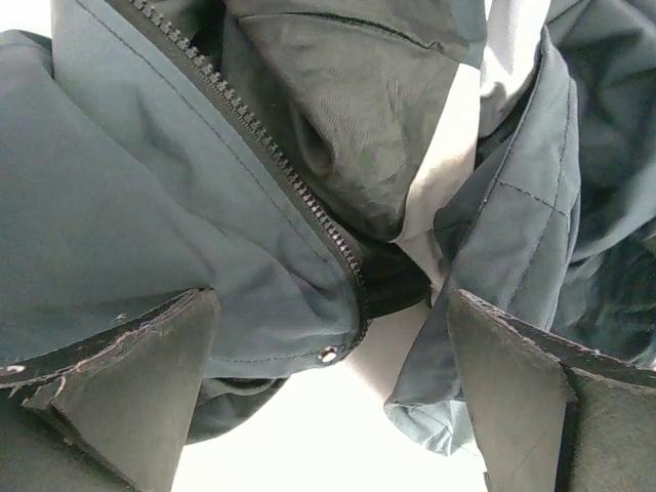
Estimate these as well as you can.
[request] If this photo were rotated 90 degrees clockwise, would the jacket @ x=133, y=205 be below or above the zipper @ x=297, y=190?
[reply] above
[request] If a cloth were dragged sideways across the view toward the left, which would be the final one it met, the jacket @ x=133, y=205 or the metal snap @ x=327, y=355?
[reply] the jacket
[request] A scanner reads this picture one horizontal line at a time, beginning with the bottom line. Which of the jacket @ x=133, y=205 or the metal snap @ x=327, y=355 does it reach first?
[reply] the metal snap
